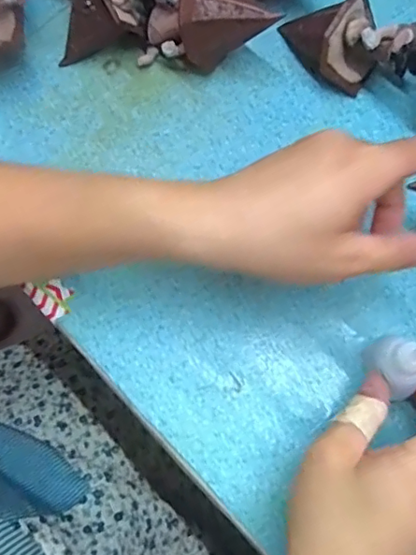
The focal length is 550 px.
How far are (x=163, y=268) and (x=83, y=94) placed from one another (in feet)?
0.477

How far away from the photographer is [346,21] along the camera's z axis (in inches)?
14.00

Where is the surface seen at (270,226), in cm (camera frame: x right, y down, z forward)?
(2.9, -2.4, 25.9)

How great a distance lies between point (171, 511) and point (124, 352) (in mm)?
198

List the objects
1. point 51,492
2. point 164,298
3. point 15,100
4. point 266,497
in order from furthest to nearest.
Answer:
point 51,492 > point 15,100 > point 164,298 > point 266,497

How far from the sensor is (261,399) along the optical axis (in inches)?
13.21

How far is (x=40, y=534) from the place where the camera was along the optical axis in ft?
1.276

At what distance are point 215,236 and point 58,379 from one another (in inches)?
12.27

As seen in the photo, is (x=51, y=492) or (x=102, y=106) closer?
(x=102, y=106)

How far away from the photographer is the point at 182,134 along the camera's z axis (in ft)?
1.271

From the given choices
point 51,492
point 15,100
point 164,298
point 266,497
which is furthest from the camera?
point 51,492

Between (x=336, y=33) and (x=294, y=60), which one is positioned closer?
(x=336, y=33)

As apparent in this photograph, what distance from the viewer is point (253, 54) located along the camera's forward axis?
40.5 cm

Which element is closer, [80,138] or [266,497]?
[266,497]

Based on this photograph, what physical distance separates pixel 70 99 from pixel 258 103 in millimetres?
136

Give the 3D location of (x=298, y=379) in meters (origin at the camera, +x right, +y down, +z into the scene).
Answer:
(0.055, 0.061, 0.338)

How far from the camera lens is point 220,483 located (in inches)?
12.75

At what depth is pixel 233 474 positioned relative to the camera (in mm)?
325

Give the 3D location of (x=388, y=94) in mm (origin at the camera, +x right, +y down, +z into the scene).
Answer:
(133, -135, 398)

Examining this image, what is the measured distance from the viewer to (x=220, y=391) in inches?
13.29

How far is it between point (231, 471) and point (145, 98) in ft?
0.843

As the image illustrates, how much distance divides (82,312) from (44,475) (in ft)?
0.582

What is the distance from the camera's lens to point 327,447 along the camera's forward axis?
0.275 metres
